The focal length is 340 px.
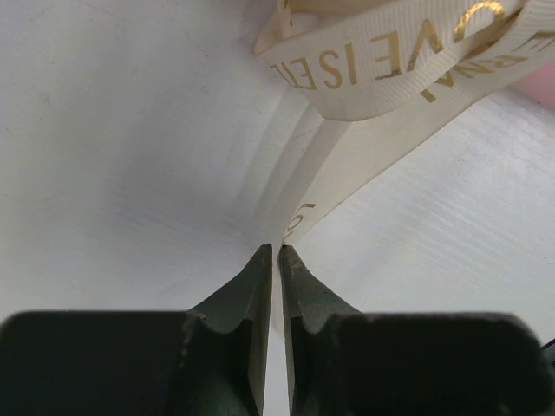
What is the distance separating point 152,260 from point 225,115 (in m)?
0.081

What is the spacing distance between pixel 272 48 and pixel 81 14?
0.201 feet

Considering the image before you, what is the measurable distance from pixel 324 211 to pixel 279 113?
0.157 feet

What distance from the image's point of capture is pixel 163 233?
0.508 feet

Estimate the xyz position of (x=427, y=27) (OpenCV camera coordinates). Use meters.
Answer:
(0.029, -0.037, 0.067)

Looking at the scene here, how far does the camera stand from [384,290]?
0.591 ft

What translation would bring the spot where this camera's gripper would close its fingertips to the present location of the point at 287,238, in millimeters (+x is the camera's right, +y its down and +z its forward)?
(5, -6, 8)

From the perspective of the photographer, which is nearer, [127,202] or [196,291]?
[127,202]

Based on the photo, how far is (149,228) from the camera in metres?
0.153

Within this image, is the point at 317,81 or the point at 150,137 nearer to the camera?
the point at 317,81

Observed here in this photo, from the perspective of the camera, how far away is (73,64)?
11.2 cm

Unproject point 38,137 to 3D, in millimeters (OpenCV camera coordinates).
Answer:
(-91, -29, 127)

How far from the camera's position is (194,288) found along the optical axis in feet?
0.574

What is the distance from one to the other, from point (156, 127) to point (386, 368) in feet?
0.398

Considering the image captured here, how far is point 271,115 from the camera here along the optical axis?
126 millimetres

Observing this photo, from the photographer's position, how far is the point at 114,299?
0.178m

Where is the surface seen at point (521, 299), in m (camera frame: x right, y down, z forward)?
(0.135, 0.048, 0.188)

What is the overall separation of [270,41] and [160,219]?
8.8 cm

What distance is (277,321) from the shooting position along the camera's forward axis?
0.192 m

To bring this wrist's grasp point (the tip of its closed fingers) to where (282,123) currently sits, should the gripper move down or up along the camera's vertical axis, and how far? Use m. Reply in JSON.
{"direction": "up", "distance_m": 0.051}

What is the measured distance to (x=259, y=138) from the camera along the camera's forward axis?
0.131 meters

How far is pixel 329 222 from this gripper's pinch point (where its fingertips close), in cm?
2.7

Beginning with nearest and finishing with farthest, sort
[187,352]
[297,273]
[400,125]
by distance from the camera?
[187,352] → [297,273] → [400,125]

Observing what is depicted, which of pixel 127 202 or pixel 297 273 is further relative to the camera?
pixel 127 202

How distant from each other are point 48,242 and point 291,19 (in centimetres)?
14.3

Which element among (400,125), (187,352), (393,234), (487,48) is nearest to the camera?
(187,352)

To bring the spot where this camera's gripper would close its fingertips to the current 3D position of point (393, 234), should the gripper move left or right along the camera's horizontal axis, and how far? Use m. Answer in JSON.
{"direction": "right", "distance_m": 0.055}
